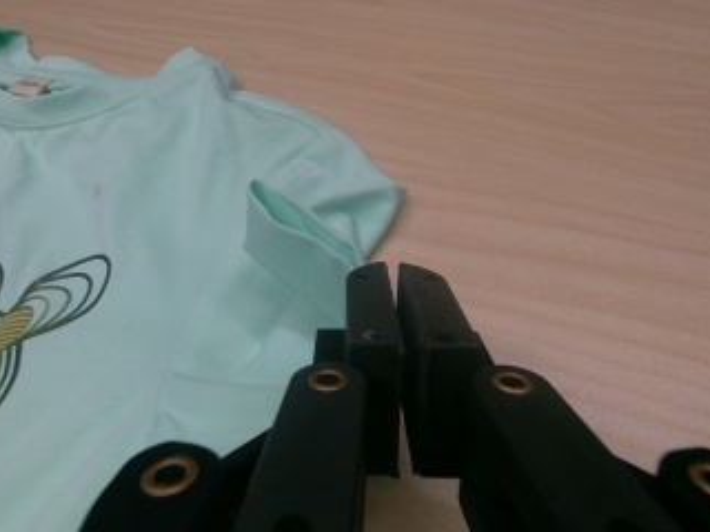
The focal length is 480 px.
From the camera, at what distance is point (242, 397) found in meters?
0.11

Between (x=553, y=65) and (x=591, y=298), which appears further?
(x=553, y=65)

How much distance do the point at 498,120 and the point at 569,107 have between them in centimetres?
2.9

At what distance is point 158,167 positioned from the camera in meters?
0.18

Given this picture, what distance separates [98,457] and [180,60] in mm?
175

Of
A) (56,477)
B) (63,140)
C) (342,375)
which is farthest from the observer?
(63,140)

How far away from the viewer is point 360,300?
0.09 meters

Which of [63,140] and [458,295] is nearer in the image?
[458,295]

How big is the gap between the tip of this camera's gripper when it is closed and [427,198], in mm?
64

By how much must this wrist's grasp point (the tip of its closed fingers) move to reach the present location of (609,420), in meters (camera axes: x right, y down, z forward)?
(0.057, 0.032, 0.007)

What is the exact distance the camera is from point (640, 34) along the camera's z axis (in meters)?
0.22

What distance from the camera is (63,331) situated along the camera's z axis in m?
0.14

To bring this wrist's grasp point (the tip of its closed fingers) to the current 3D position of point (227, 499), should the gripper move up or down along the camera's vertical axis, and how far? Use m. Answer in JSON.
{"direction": "down", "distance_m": 0.022}

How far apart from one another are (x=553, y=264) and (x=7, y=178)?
20.5 cm

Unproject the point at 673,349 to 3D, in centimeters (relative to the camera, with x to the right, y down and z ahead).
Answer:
(8.5, 2.2, 13.0)

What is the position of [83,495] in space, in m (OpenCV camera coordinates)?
(-0.067, 0.056, 0.116)

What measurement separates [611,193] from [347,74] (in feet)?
0.39

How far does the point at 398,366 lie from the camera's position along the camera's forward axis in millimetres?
75

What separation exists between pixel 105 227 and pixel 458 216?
122 mm

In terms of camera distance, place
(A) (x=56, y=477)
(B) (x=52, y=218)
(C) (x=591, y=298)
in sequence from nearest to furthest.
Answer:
(A) (x=56, y=477) < (C) (x=591, y=298) < (B) (x=52, y=218)

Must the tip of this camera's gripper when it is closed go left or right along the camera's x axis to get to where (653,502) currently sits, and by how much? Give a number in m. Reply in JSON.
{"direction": "right", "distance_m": 0.024}

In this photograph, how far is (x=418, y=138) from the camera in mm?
185

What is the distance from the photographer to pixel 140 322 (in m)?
0.14

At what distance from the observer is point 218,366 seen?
4.67 inches

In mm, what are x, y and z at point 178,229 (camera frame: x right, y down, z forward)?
(-61, -13, 165)

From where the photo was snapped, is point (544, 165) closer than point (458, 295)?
No

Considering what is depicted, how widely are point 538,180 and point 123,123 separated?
0.17 meters
